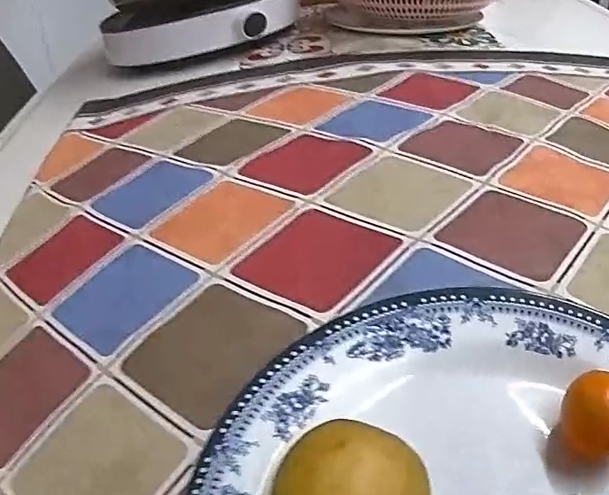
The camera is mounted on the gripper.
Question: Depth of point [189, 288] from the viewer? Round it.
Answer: 28 centimeters.

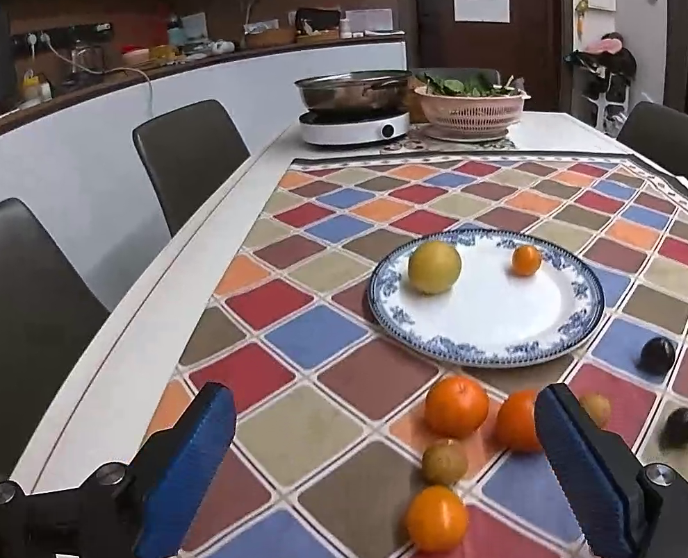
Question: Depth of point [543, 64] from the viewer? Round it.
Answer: 211 centimeters.

